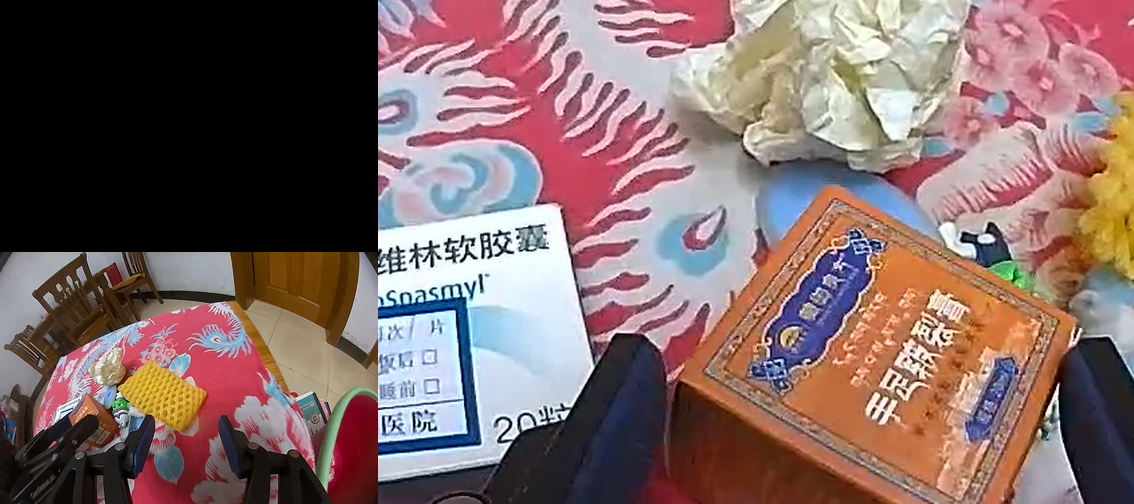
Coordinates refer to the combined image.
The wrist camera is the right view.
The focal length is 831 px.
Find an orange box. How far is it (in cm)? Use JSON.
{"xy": [872, 396], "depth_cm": 11.1}
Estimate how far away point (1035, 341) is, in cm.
12.3
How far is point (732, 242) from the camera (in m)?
0.175
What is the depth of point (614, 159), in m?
0.183
